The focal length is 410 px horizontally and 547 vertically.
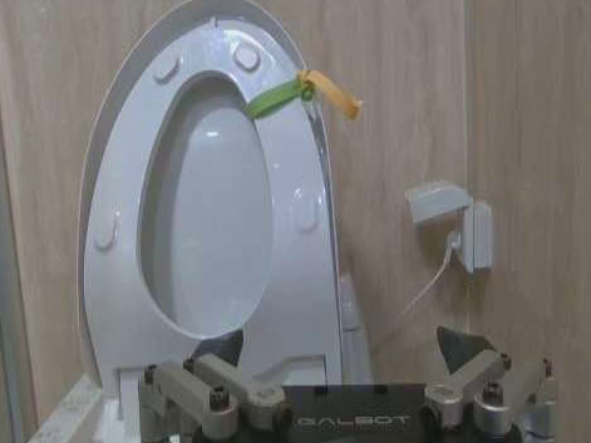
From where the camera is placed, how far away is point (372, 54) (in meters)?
0.883

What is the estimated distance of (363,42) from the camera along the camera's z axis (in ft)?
2.897

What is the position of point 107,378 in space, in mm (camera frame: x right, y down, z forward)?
(-285, 179, 639)

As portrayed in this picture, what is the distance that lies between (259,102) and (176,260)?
22.8cm

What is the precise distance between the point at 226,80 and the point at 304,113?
13.8cm

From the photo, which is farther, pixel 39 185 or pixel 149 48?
pixel 39 185

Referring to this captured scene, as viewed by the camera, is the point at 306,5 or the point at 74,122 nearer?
the point at 306,5

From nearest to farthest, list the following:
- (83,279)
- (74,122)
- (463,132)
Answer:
(83,279), (463,132), (74,122)

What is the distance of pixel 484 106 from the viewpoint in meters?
0.761

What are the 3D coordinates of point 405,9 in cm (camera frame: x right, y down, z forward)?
(24.1, -34.7, 86.7)

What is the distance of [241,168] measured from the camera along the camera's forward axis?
0.655 metres

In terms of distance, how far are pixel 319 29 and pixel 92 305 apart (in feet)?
1.980

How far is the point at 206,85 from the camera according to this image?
0.653 meters

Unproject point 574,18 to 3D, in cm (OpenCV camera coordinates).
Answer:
(33.7, -18.5, 46.3)

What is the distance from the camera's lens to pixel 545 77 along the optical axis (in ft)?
1.759

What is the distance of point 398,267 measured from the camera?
35.35 inches

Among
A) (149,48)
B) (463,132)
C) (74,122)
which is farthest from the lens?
(74,122)

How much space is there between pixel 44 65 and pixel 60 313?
16.90 inches

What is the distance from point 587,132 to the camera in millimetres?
447

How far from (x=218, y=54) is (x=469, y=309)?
653 mm

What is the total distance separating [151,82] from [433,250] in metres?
0.617

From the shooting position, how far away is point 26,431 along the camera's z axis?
40.64 inches

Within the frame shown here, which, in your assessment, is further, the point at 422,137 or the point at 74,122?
the point at 74,122
